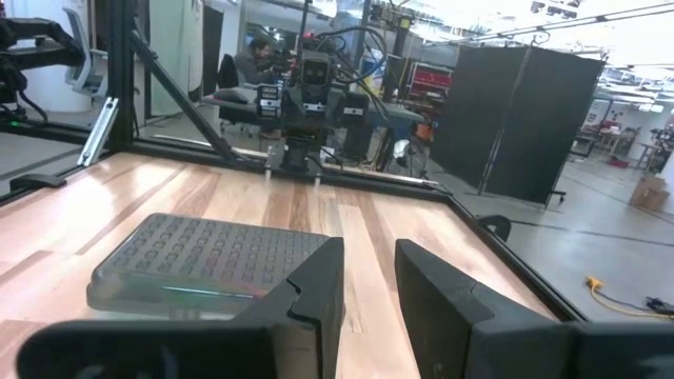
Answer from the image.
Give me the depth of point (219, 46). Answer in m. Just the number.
4.08

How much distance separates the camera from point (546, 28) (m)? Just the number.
4.38

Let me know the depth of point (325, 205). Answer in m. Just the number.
0.65

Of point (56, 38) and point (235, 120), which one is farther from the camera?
point (235, 120)

